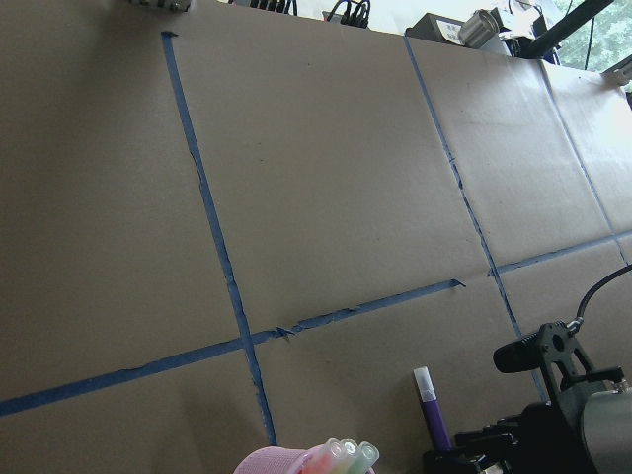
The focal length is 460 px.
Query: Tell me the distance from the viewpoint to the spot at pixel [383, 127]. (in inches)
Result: 25.1
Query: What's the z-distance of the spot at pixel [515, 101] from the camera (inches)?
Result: 34.3
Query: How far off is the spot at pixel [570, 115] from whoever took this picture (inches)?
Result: 38.5
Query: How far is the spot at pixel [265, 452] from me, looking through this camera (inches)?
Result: 15.2
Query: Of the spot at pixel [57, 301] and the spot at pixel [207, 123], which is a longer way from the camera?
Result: spot at pixel [207, 123]
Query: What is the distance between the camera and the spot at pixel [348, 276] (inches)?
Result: 20.3
